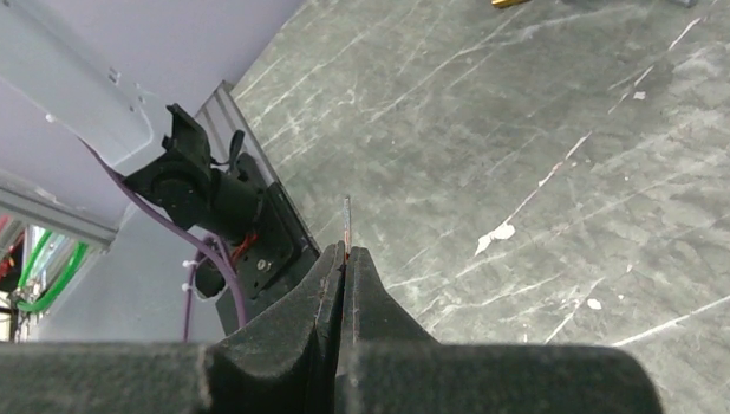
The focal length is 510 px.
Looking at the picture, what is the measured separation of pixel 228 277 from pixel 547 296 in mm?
299

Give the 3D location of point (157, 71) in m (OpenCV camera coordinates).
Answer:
(-0.294, -0.192, 0.721)

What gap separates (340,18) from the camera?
630mm

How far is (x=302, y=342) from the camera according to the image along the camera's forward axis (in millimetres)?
78

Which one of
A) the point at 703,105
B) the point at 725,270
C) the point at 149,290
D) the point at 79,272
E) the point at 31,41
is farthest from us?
the point at 79,272

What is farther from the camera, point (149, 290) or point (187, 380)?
point (149, 290)

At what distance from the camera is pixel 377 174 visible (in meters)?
0.469

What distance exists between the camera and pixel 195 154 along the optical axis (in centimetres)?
46.8

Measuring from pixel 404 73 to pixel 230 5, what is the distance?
0.340 meters

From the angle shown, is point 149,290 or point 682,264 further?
point 149,290

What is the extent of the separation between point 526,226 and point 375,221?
139 mm

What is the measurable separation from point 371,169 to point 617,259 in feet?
0.769

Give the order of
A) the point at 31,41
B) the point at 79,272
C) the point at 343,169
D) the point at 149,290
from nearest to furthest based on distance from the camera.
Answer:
the point at 31,41
the point at 343,169
the point at 149,290
the point at 79,272

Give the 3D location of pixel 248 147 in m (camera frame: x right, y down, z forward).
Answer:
(-0.146, -0.075, 0.644)

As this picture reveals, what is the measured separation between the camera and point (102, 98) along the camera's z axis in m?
0.399

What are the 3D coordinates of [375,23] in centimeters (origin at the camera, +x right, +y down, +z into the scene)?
(1.1, -20.8, 57.4)

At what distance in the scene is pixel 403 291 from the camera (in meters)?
0.395

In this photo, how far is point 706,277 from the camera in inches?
10.59

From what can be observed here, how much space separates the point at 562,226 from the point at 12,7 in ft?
1.297

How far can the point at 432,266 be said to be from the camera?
0.387 metres

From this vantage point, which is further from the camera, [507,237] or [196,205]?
[196,205]

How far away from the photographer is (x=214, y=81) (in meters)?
0.762

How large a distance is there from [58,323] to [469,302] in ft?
2.370
